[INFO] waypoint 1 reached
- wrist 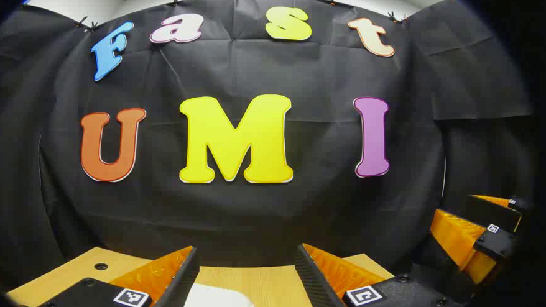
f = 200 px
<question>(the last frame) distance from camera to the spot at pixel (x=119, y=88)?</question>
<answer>0.557 m</answer>
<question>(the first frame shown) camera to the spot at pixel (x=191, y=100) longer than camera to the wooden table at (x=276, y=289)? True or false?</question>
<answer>True</answer>
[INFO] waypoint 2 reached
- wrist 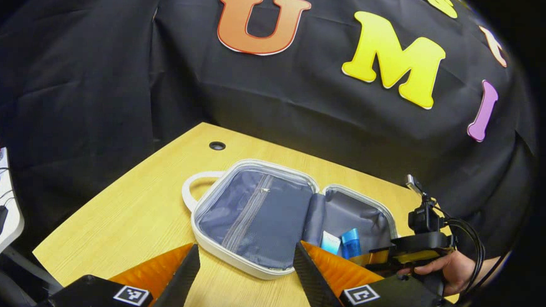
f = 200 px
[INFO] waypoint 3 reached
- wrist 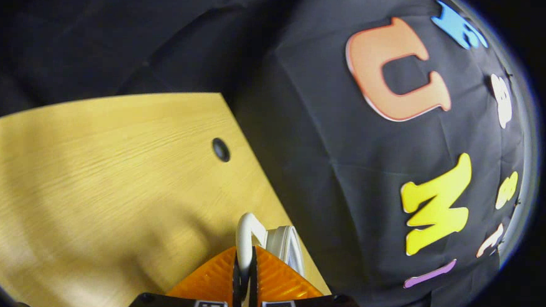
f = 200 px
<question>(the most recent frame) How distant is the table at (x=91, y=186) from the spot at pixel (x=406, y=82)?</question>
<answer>0.591 m</answer>
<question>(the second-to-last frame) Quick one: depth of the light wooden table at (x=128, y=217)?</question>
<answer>0.276 m</answer>
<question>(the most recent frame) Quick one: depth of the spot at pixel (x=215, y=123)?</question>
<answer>0.363 m</answer>
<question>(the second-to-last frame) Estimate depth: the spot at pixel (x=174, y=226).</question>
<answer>0.300 m</answer>
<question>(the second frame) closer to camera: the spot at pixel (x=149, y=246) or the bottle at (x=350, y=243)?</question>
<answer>The spot at pixel (x=149, y=246)</answer>
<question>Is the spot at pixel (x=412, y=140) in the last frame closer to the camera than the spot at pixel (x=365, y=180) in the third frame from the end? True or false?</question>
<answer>True</answer>
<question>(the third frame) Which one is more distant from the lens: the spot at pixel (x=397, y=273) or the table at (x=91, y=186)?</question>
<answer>The spot at pixel (x=397, y=273)</answer>
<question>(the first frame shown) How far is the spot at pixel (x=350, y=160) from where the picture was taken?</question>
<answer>0.636 m</answer>
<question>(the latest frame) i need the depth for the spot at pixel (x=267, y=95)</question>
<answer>0.430 m</answer>
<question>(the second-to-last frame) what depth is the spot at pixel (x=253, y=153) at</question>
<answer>0.610 m</answer>
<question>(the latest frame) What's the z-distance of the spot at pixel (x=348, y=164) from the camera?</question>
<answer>0.452 m</answer>
